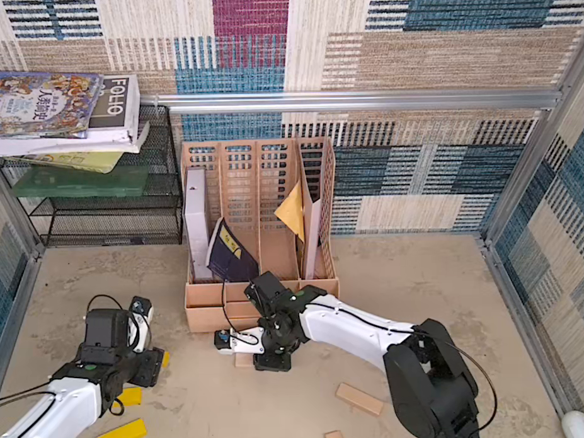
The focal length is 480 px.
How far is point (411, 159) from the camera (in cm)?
110.6
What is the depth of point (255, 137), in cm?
104.5
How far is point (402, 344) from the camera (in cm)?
60.4
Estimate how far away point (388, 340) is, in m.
0.61
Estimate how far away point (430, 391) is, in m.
0.58
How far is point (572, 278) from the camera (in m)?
0.97
